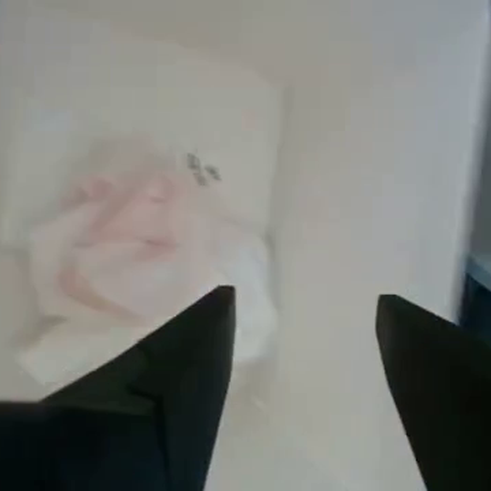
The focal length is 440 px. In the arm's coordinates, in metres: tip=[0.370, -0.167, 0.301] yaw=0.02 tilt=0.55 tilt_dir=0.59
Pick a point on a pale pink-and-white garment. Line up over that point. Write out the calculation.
Pale pink-and-white garment: pixel (147, 259)
Spot straight below the gripper: (120, 250)
Error right in the picture ≈ 0.021 m
Error up in the picture ≈ -0.008 m
Picture right, in the arm's axes = (cos(yaw), sin(yaw)) = (cos(0.02), sin(0.02)) = (1.000, 0.020)
Picture up, in the arm's axes = (-sin(yaw), cos(yaw)) = (-0.020, 1.000)
Move = error right * picture right + error up * picture up = 0.021 * (1.000, 0.020) + (-0.008) * (-0.020, 1.000) = (0.021, -0.008) m
Target = tip + move = (0.370, -0.167) + (0.021, -0.008) = (0.391, -0.175) m
Distance to move = sqrt(0.021^2 + (-0.008)^2) = 0.022 m
Lined up already (within 0.02 m)? 0.022 >= 0.02, so no
